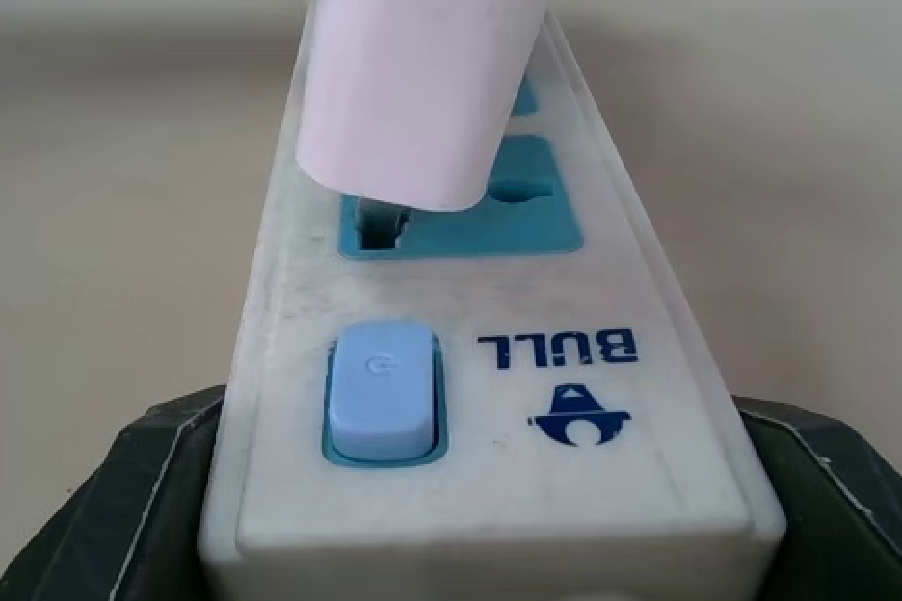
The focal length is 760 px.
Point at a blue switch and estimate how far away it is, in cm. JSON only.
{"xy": [384, 393], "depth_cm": 7.7}
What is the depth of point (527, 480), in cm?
7.2
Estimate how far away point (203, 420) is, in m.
0.080
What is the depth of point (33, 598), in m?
0.059
